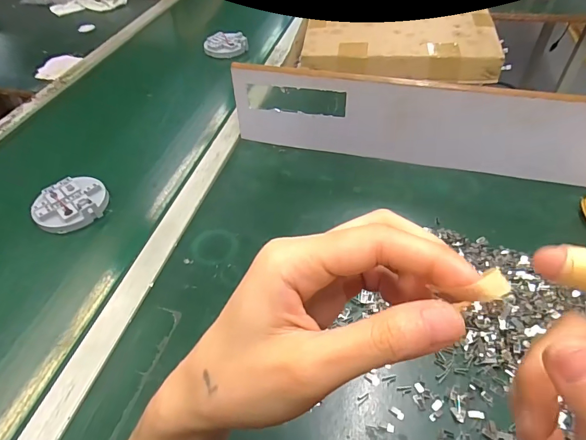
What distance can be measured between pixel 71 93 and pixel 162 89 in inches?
7.44

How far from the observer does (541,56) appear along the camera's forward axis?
1452 mm

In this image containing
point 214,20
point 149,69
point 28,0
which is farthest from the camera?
point 214,20

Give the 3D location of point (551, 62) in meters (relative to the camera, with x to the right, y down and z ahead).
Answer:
(0.980, -0.595, 1.440)

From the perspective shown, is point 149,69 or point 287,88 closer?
point 287,88

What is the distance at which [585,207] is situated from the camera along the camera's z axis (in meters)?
0.52

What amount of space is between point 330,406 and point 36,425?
283 millimetres

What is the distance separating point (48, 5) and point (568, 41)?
69.70 inches

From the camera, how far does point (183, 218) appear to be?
53.2 cm

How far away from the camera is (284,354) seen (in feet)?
0.45

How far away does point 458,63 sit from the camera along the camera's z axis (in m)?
0.69

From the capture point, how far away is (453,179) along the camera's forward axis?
0.57 meters

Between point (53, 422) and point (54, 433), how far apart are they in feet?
0.04

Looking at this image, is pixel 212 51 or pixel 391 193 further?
pixel 212 51

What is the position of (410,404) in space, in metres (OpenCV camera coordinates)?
(0.114, 0.180, 0.370)

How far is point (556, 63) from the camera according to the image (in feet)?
4.69

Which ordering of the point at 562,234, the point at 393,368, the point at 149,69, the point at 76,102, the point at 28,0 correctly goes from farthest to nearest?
the point at 28,0, the point at 149,69, the point at 76,102, the point at 562,234, the point at 393,368

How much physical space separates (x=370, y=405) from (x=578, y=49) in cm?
123.3

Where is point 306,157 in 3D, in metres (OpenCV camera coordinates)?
(0.022, -0.102, 0.623)

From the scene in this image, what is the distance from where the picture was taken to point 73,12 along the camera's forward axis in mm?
1160

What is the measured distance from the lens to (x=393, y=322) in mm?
133

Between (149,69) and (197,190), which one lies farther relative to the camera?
(149,69)

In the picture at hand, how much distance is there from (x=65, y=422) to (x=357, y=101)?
526mm
